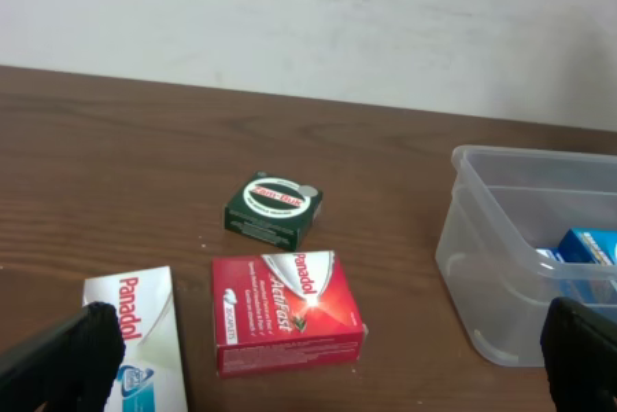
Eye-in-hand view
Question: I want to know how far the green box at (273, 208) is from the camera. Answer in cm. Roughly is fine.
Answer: 36 centimeters from the camera.

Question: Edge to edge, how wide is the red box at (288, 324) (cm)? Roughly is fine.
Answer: Around 8 centimeters across.

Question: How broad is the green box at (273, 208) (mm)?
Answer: My estimate is 69 millimeters.

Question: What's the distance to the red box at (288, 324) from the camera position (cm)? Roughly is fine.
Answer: 26 centimeters.

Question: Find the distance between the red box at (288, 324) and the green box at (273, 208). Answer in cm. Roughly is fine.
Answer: About 12 centimeters, straight-line.

